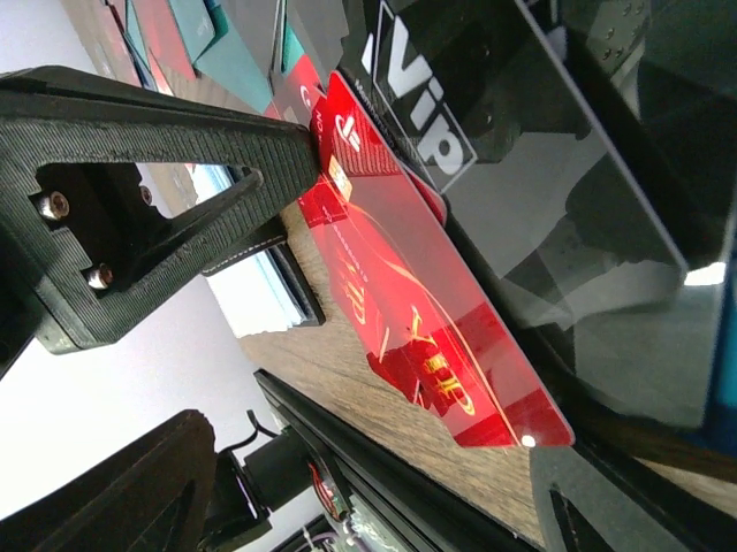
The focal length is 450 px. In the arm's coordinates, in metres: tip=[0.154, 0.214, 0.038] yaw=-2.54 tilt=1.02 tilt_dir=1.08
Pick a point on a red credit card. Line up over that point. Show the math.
Red credit card: pixel (435, 339)
Spot straight below the gripper: (465, 376)
Offset right in the image ~ -0.011 m
Offset up in the image ~ 0.002 m
Image right, in the arm's axes = (cos(yaw), sin(yaw)) = (cos(-2.54), sin(-2.54)) = (-0.824, -0.566)
Image up, in the arm's axes = (-sin(yaw), cos(yaw)) = (0.566, -0.824)
Move = offset right * image right + offset up * image up = -0.011 * (-0.824, -0.566) + 0.002 * (0.566, -0.824) = (0.010, 0.005) m
New position = tip + move = (0.154, 0.214) + (0.010, 0.005) = (0.164, 0.219) m
Length of the move = sqrt(0.010**2 + 0.005**2) = 0.011 m
Lined up already (within 0.02 m)? 0.011 < 0.02, so yes
